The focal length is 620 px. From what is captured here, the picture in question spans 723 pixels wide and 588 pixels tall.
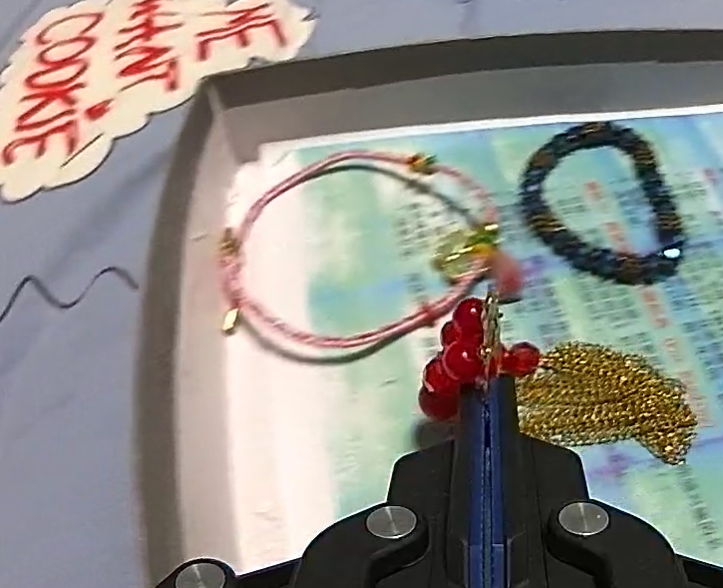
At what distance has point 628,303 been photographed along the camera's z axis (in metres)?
0.158

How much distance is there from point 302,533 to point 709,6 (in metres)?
0.313

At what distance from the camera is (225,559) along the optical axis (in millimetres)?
122

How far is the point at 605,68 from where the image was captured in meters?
0.193

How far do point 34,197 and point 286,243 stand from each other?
0.324 feet

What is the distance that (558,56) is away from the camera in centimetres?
18.9

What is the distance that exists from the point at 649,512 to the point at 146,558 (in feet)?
0.350

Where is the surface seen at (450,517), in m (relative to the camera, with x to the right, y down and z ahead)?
(0.012, 0.032, 0.084)

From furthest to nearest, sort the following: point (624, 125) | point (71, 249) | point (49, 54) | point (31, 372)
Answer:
point (49, 54) > point (624, 125) > point (71, 249) > point (31, 372)

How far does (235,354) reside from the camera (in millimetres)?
160

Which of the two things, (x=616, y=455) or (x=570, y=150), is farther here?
(x=570, y=150)

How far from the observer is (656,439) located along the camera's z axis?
0.440 feet

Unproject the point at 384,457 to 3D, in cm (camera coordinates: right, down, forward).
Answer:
(0.4, 3.8, 13.9)

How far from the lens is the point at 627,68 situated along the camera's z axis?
0.635ft

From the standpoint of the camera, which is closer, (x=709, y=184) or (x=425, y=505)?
(x=425, y=505)

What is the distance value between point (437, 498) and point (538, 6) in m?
0.247

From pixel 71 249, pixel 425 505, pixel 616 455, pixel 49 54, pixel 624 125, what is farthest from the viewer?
pixel 49 54

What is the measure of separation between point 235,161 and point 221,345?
0.070 metres

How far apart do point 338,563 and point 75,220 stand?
15.6cm

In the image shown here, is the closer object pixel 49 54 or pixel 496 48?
pixel 496 48

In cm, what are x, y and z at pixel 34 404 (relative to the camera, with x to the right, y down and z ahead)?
(-9.1, 3.1, 14.9)

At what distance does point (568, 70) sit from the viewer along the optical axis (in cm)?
19.3

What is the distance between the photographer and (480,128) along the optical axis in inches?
7.97
